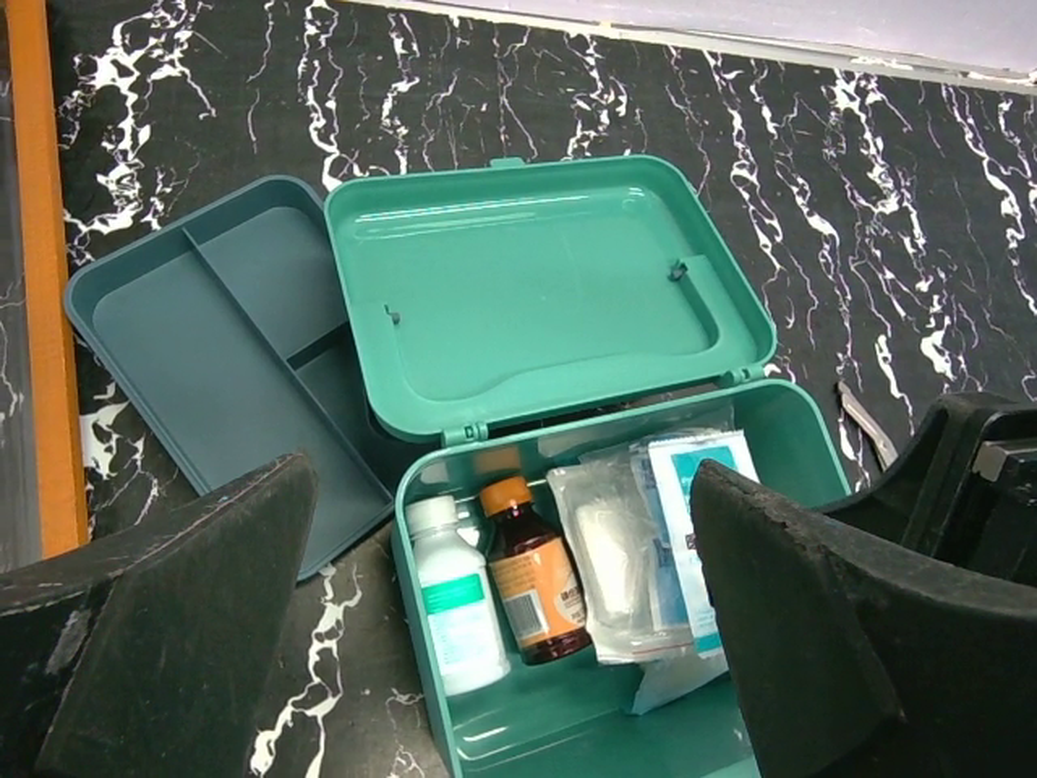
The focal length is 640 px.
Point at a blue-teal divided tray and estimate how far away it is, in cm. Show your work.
Pixel: (214, 316)
Edges: (176, 223), (343, 549)
Size in pixels = √((343 − 176)² + (549 − 223)²) = 366 px
True size ≈ 21.7 cm
Distance from the camera = focal length × true size ÷ size in pixels = 640 × 21.7 ÷ 366 = 37.9 cm
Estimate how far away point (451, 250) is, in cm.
35.2
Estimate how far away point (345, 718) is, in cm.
33.7
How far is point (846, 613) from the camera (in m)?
0.080
